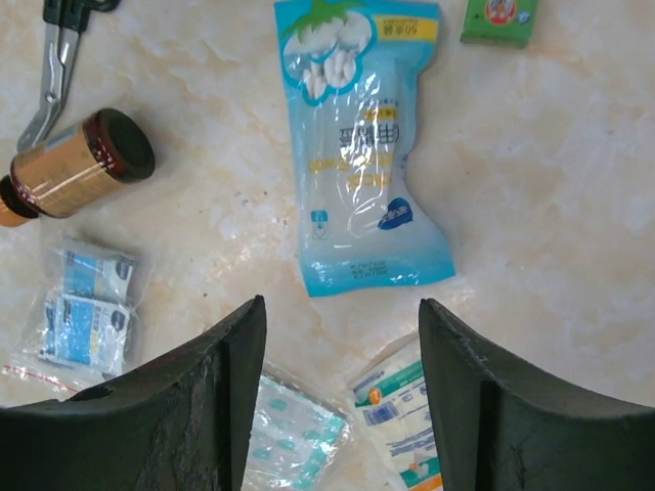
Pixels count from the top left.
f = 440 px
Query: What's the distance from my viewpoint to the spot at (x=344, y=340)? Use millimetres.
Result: About 284mm.
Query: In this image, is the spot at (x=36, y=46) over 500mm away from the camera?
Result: No.
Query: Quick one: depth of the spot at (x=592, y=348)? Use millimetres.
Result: About 256mm.
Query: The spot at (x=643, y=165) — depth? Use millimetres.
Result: About 235mm.
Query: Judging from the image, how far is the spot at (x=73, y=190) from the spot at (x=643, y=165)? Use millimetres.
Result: About 322mm.
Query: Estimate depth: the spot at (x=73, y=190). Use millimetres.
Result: About 259mm.
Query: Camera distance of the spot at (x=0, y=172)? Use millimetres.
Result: About 311mm.
